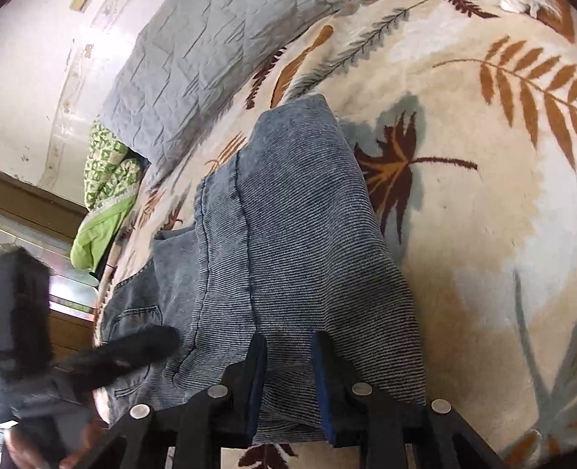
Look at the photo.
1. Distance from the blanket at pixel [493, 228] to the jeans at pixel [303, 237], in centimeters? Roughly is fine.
10 cm
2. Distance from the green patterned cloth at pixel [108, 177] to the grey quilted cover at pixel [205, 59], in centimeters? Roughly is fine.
53 cm
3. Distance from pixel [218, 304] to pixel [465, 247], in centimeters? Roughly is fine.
14 cm
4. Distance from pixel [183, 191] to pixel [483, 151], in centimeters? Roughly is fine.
43 cm
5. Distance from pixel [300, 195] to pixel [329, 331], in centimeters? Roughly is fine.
7 cm
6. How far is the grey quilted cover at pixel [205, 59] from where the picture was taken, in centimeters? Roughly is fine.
42 cm
